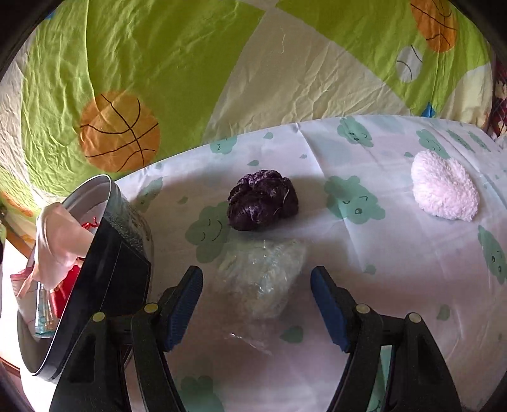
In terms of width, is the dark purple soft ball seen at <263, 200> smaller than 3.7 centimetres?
nope
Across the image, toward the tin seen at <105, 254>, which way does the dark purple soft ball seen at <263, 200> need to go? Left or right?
left
